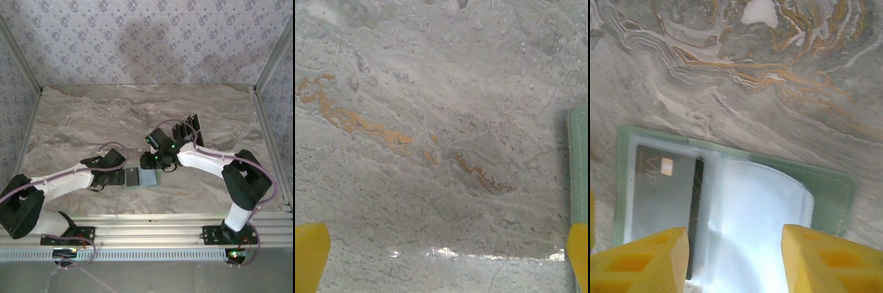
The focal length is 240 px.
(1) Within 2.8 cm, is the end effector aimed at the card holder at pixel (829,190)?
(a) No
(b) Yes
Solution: a
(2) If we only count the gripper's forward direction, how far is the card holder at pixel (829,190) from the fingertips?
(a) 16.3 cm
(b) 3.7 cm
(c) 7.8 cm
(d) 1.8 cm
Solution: b
